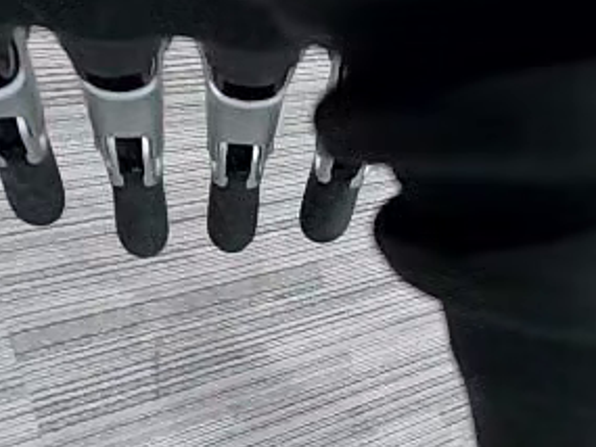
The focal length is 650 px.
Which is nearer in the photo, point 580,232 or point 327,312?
point 580,232

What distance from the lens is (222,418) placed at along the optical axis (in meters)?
0.601

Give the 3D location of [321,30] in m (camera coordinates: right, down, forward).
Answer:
(0.002, -0.018, 0.066)

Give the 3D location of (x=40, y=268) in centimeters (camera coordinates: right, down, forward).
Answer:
(-23.2, 3.9, 57.4)

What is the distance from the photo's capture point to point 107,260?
60.6 cm

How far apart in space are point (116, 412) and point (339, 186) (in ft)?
1.460

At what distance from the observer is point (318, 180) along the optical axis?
190mm

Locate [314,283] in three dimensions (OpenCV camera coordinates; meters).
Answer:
(0.017, 0.065, 0.705)

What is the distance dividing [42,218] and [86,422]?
1.400 ft

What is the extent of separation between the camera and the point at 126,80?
14.4 centimetres

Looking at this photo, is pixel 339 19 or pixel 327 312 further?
pixel 327 312

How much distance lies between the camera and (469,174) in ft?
0.202

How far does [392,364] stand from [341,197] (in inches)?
21.75

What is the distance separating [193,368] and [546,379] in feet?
1.863

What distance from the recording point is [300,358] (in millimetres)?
662

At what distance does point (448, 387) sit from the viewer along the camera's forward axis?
73.7cm

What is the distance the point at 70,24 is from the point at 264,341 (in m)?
0.585

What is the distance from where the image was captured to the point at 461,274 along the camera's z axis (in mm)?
65

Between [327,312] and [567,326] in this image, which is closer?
[567,326]

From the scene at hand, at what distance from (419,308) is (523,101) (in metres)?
0.723

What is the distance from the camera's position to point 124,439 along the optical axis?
0.553m
